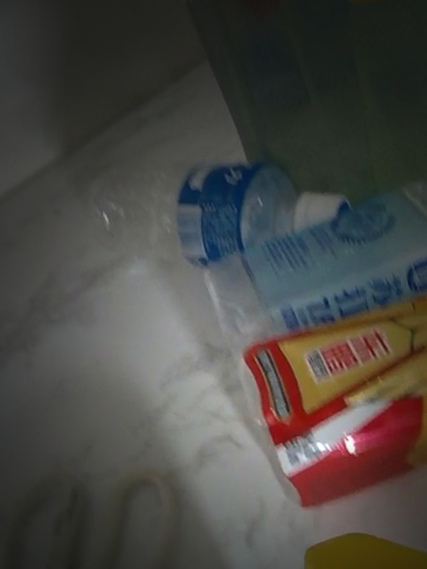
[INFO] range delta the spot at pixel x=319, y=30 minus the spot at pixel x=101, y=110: -32.2 cm.
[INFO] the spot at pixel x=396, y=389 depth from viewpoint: 18.7 cm.
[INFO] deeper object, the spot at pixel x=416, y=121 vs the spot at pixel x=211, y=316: The spot at pixel x=211, y=316.
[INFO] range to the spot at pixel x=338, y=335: 20.4 cm.
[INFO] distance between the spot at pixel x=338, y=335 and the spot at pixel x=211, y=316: 12.2 cm.
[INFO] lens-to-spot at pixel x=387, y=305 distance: 21.2 cm.
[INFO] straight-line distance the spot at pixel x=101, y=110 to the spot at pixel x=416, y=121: 39.0 cm.
